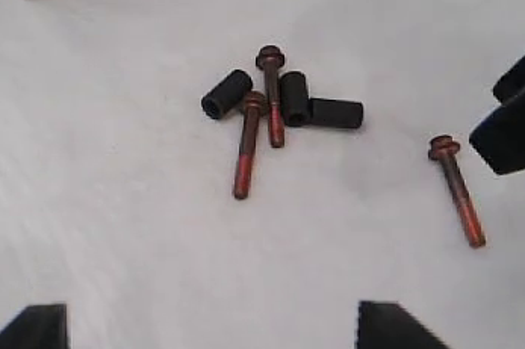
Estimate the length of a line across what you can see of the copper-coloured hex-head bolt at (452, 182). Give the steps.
Real size ≈ 6.7 cm
Edges: (440, 137), (469, 243)
Size in pixels = √((469 - 440)² + (243 - 137)²) = 110 px
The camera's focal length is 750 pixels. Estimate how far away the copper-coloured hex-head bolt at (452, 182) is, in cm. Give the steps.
Depth = focal length · real size / size in pixels = 750 · 6.7 / 110 = 45.7 cm
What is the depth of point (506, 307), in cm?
41.7
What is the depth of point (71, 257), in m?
0.396
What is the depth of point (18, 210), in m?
0.408
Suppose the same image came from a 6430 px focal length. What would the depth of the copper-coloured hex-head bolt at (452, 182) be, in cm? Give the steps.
Depth = focal length · real size / size in pixels = 6430 · 6.7 / 110 = 391.6 cm
